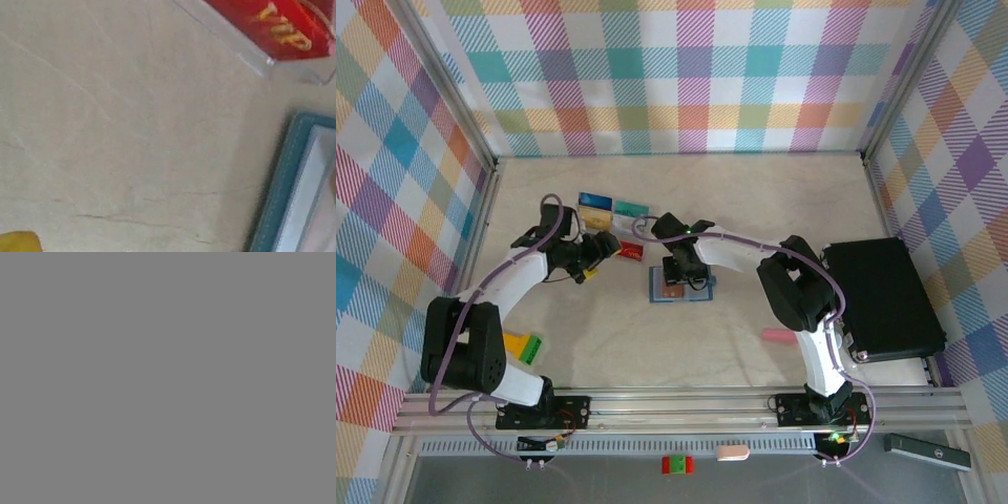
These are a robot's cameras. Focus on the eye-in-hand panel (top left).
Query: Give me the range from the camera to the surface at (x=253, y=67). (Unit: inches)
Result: approximately 7.6 in
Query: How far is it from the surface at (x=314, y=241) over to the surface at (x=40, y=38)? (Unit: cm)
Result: approximately 16.8 cm
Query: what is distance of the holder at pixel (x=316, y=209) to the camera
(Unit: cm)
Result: approximately 23.0 cm
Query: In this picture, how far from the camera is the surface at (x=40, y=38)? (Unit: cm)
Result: approximately 14.8 cm
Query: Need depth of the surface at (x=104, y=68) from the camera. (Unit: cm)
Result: approximately 16.2 cm
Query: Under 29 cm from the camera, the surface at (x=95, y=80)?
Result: yes
